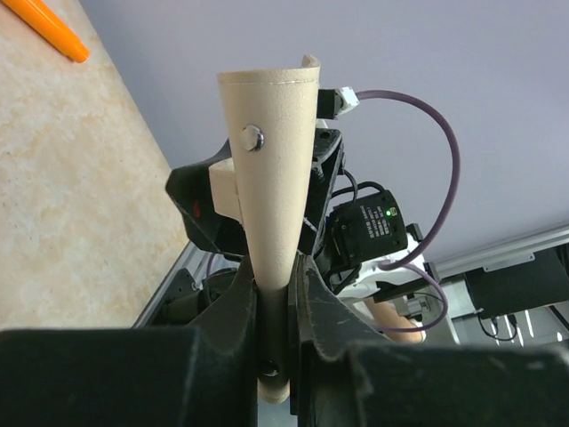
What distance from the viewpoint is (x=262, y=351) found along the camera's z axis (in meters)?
0.114

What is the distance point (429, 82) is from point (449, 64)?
4.1 centimetres

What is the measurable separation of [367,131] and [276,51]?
22.2 cm

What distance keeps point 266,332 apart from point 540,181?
2.665ft

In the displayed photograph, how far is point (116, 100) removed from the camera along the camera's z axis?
2.067 ft

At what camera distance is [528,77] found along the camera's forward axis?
0.663 metres

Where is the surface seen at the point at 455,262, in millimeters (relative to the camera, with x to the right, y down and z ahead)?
(376, 108, 843)

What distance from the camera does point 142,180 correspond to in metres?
0.625

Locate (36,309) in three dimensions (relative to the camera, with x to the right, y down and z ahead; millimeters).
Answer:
(-245, 94, 373)

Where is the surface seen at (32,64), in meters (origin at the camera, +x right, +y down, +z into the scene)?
(-0.318, -0.188, 0.477)

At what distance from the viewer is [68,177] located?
47.2cm

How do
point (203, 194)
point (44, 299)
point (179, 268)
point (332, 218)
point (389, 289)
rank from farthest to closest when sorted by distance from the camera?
point (179, 268) → point (389, 289) → point (44, 299) → point (332, 218) → point (203, 194)

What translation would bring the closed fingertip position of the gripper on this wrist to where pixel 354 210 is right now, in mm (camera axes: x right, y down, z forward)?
(61, -22, 182)

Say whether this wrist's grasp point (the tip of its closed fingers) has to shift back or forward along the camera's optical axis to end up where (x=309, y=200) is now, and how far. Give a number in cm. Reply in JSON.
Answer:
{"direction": "forward", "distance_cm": 10.3}

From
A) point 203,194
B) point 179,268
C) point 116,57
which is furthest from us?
point 116,57

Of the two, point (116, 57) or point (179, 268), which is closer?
point (179, 268)

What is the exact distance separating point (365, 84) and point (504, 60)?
235 mm

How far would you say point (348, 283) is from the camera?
1.305 ft

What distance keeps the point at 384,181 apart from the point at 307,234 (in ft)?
1.862

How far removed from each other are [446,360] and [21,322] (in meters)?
0.423

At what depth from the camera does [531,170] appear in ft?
2.416

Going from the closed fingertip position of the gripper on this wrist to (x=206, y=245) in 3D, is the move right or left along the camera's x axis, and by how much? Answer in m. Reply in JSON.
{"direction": "left", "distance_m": 0.048}

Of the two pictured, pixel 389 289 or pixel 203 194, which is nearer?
pixel 203 194

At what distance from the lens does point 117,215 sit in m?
0.537

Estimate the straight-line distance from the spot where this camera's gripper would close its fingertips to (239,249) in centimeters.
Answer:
11.3

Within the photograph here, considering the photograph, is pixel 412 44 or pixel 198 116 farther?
pixel 198 116

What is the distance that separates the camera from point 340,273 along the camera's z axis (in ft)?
1.220
